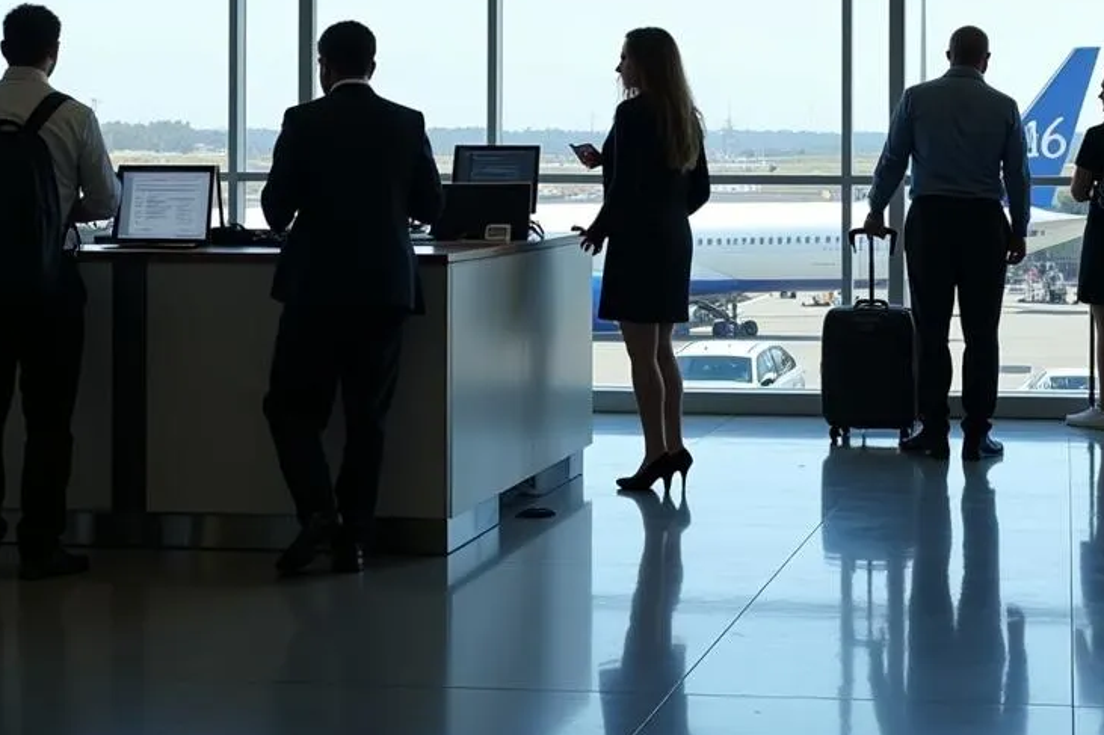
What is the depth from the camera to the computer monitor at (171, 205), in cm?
705.9
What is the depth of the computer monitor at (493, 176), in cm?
796.5
